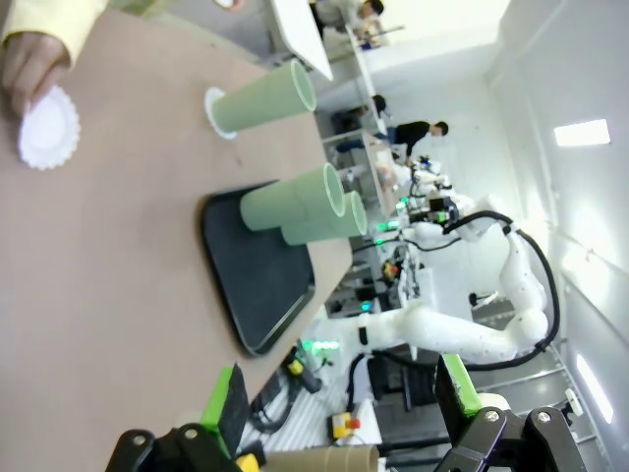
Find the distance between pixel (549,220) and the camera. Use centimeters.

about 377.6 cm

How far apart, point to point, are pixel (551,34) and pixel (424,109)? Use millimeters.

about 2426 mm

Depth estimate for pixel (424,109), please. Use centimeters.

about 476.9 cm

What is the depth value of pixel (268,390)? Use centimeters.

about 79.4 cm

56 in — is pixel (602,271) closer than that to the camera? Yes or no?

no

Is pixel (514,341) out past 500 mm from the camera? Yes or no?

yes

